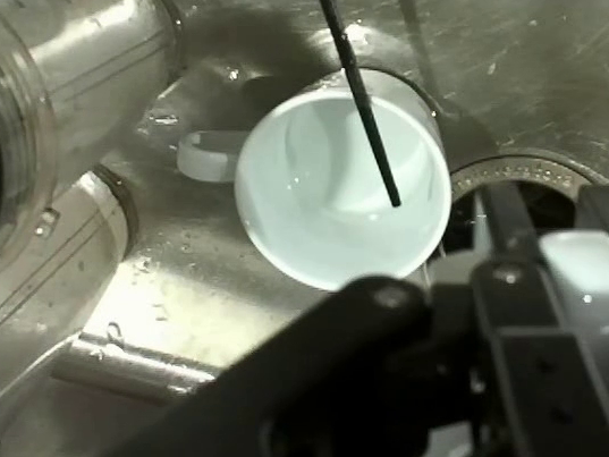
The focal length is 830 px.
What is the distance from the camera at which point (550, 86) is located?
369mm

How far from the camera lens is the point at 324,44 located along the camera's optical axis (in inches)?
15.07

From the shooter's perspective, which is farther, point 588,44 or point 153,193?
point 153,193

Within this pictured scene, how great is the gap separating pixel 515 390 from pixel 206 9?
0.33 meters

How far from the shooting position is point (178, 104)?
408mm

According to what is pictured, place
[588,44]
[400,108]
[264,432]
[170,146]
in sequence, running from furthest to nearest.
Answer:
[170,146]
[588,44]
[400,108]
[264,432]

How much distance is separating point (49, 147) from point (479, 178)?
0.22 meters

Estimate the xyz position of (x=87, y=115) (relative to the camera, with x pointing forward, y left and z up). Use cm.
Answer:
(26.6, 6.6, 3.6)

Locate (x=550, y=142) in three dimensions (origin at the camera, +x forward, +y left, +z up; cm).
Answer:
(38.1, -11.6, 4.1)

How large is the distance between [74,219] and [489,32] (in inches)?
7.91

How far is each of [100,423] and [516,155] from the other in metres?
0.26

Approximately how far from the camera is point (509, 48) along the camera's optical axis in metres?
0.37

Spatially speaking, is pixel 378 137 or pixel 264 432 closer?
pixel 264 432

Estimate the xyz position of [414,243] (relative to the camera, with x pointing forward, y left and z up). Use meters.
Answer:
(0.345, -0.046, -0.006)

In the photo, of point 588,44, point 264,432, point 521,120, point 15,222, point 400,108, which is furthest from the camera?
point 521,120

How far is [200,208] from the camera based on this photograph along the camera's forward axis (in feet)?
1.41

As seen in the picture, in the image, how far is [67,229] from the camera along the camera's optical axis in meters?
0.37

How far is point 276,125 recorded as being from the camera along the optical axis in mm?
333

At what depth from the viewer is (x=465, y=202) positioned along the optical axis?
0.40 metres

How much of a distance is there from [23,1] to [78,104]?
3.3 centimetres

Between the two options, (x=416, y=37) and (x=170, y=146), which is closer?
(x=416, y=37)

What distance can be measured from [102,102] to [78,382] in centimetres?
22.8

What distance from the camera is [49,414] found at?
47.3 centimetres
